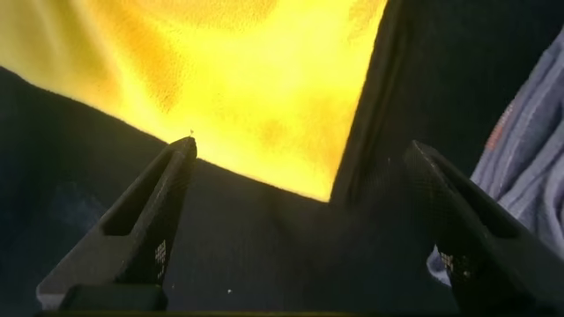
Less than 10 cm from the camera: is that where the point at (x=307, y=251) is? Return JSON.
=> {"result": false}
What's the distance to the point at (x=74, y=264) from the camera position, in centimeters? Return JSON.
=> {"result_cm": 6.8}
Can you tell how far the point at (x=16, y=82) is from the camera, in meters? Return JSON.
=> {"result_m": 0.225}
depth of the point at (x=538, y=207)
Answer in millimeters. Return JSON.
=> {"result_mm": 148}
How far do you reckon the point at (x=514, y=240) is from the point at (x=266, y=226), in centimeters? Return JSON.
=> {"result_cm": 15.2}
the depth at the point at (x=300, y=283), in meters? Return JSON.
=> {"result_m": 0.210}
